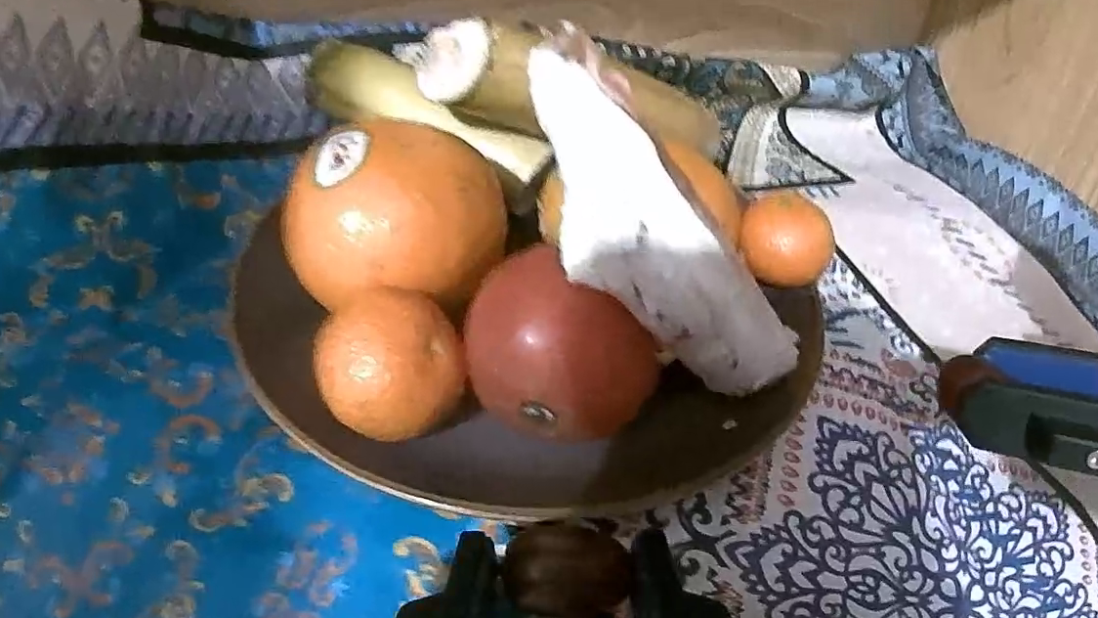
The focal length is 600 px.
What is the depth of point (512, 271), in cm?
13.6
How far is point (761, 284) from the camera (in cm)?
19.0
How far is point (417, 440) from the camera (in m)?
0.149
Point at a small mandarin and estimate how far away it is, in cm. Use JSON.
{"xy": [390, 364], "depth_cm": 12.9}
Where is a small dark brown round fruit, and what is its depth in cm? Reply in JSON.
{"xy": [566, 584], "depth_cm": 11.5}
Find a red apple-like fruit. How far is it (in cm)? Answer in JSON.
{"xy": [561, 344], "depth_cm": 13.0}
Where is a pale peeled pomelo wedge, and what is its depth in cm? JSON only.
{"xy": [654, 227], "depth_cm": 11.7}
